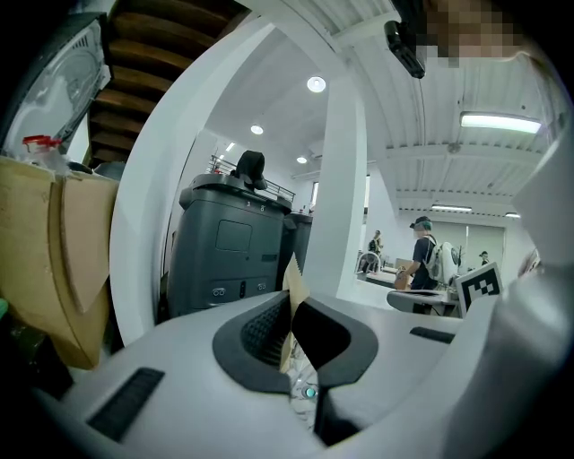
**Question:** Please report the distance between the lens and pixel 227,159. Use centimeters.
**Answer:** Pixel 227,159 sits 555.7 cm from the camera.

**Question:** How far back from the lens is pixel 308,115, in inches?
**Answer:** Relative to the camera, pixel 308,115 sits at a depth of 159.9 in.

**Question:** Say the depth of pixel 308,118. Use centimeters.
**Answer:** Pixel 308,118 sits 424.5 cm from the camera.

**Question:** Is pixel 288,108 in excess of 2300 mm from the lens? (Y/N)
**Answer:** Y.

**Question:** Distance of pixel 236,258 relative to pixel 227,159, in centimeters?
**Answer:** Pixel 227,159 and pixel 236,258 are 649.8 cm apart.

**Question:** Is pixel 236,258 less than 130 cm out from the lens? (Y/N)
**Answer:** Y.

